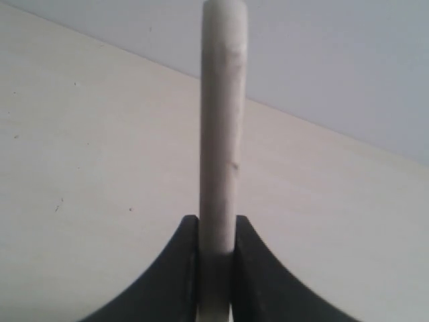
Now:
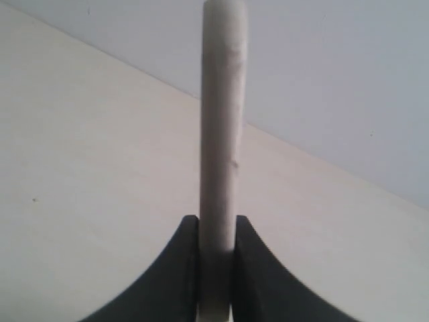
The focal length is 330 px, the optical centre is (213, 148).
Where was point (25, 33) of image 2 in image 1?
[96, 57]
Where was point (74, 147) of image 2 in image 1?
[153, 158]
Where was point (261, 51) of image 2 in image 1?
[320, 47]
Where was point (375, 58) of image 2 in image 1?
out of view
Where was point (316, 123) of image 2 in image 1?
[382, 115]
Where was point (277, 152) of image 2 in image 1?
[342, 148]
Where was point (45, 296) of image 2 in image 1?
hidden
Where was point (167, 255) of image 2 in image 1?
on the gripper
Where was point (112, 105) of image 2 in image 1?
[180, 116]
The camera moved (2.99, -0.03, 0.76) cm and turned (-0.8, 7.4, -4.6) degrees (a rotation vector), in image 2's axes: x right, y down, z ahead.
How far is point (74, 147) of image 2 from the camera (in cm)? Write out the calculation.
Same point in image 1: (153, 158)
Lens distortion: small
Corrected for the turn = (153, 158) rotated by (0.8, -7.4, 4.6) degrees = (107, 147)
Disparity in x = 107 - 74 = 33 px
Pixels from centre = 107 - 213 = -106 px
Depth = (focal length * move right - pixels from centre * move ahead) / disparity = (330 * 2.99 - (-106) * 0.76) / 33 = (986.7 - (-80.56)) / 33 = 1067.26 / 33 = 32.3 cm
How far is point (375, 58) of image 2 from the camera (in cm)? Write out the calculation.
Same point in image 1: out of view, so can't triangulate
Depth by eye ~ 45.1 cm
